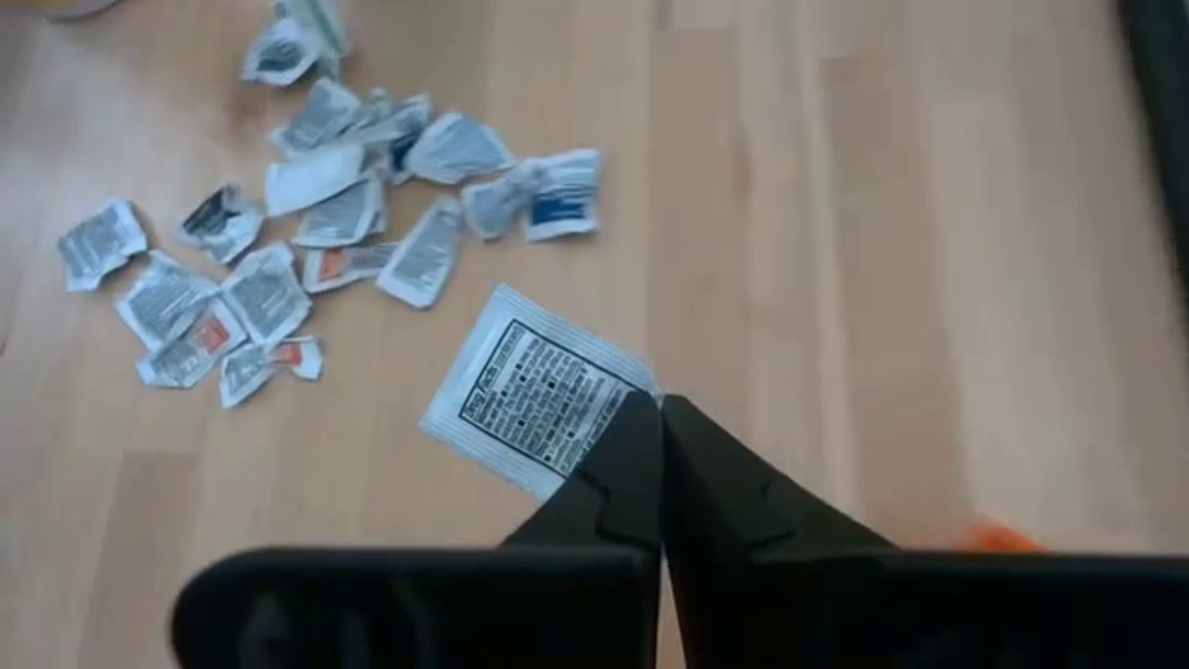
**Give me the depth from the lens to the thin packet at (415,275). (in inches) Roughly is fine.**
approximately 13 inches

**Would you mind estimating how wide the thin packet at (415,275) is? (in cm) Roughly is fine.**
approximately 3 centimeters

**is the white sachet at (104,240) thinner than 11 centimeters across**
yep

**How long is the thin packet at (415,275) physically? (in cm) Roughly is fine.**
approximately 6 centimeters

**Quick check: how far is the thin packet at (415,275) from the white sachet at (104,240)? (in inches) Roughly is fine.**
approximately 8 inches

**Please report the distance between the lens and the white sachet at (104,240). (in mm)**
approximately 353 millimeters

